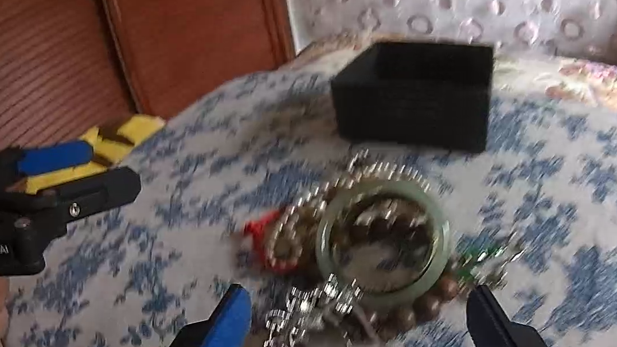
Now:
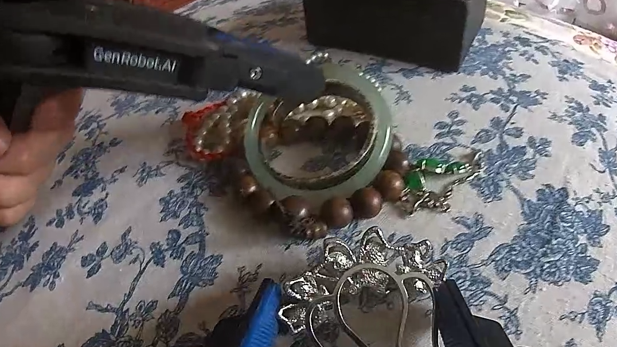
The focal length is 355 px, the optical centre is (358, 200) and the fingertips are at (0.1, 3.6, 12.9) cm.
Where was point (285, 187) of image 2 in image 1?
[359, 295]
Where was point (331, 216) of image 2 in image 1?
[399, 322]
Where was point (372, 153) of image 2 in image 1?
[435, 257]
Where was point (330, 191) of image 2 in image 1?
[398, 297]
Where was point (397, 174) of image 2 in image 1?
[451, 277]
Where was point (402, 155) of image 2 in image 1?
[456, 249]
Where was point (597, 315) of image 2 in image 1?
out of view
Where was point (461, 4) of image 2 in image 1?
[483, 94]
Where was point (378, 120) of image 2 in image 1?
[434, 221]
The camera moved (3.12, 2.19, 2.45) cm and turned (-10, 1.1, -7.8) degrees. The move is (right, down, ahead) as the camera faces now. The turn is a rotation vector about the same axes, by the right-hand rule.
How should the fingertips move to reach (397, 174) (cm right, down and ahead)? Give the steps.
Same point in image 1: (451, 277)
Lens distortion: too large to triangulate
Depth ≈ 15.9 cm
Right of the camera = (x − centre x) × depth / focal length = (397 − 358) × 15.9 / 355 = 1.7 cm
Down from the camera = (y − centre y) × depth / focal length = (174 − 200) × 15.9 / 355 = -1.2 cm
From the fingertips = (right, down, depth) − fingertips = (1.7, -1.2, 15.9) − (0.1, 3.6, 12.9) = (1.6, -4.8, 3.0) cm
If I closed now, would that point be between the fingertips? no
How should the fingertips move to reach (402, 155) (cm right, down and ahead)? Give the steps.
Same point in image 1: (456, 249)
Lens distortion: too large to triangulate
Depth ≈ 16.7 cm
Right of the camera = (x − centre x) × depth / focal length = (402 − 358) × 16.7 / 355 = 2.1 cm
Down from the camera = (y − centre y) × depth / focal length = (155 − 200) × 16.7 / 355 = -2.1 cm
From the fingertips = (right, down, depth) − fingertips = (2.1, -2.1, 16.7) − (0.1, 3.6, 12.9) = (2.0, -5.7, 3.8) cm
If I closed now, would that point be between the fingertips? no
